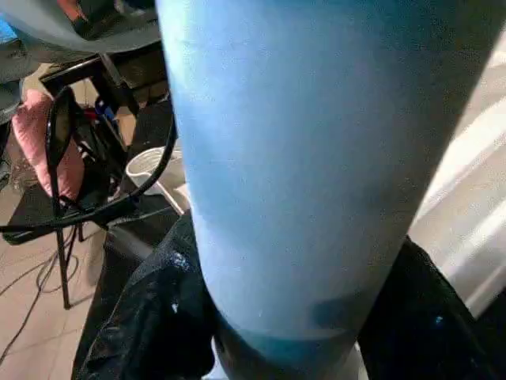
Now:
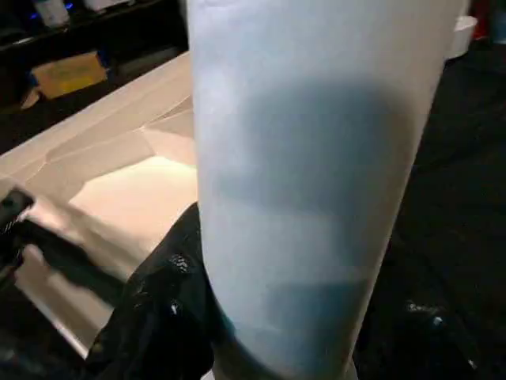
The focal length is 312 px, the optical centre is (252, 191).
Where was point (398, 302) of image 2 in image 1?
on the gripper
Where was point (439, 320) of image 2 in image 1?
on the gripper
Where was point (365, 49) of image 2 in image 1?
out of view
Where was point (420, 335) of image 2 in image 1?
on the gripper
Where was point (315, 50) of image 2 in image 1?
out of view
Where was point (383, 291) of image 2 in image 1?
on the gripper
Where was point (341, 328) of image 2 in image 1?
on the gripper
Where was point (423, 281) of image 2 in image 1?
on the gripper
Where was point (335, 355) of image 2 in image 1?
on the gripper
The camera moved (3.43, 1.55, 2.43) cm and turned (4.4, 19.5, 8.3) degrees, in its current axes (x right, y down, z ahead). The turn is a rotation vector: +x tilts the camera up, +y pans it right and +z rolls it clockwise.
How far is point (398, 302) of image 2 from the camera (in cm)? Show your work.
Same point in image 1: it moves with the camera, so can't triangulate
Depth ≈ 6.4 cm
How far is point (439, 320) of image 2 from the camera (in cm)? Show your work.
Same point in image 1: it moves with the camera, so can't triangulate
Depth ≈ 5.8 cm
